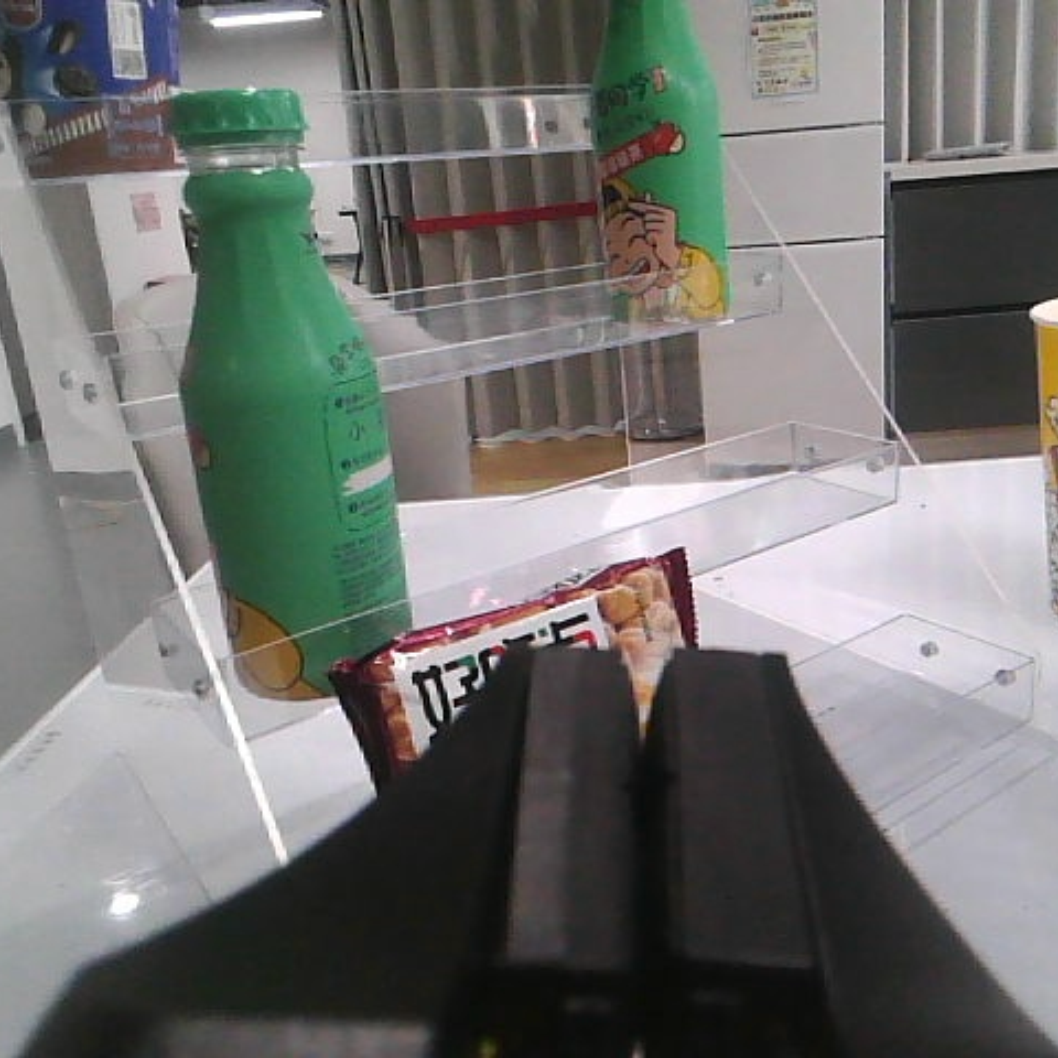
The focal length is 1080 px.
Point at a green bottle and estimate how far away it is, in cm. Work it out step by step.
Position in the image: (281, 395)
Edges: (185, 407), (375, 371)
Span in pixels = √((375 - 185)² + (407 - 371)²) = 193 px
Physical span ≈ 6.2 cm
Distance from the camera = focal length · physical span / span in pixels = 1080 · 6.2 / 193 = 34.7 cm
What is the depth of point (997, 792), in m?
0.474
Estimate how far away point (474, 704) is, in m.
0.104
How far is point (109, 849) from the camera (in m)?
0.486
